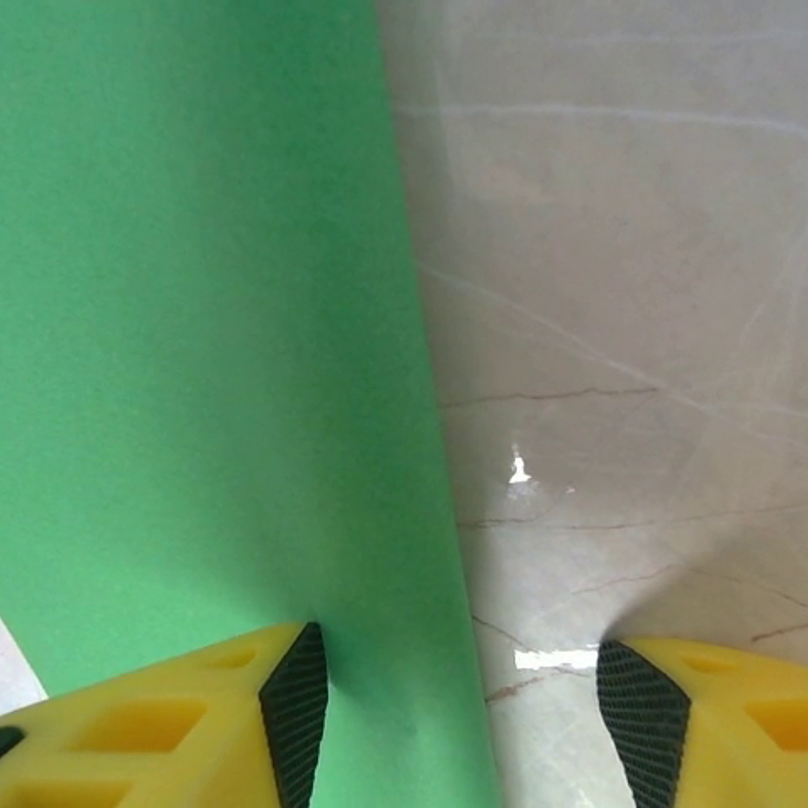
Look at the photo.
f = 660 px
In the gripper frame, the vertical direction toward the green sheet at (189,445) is up.
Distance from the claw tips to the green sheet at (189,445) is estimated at 48 millimeters.
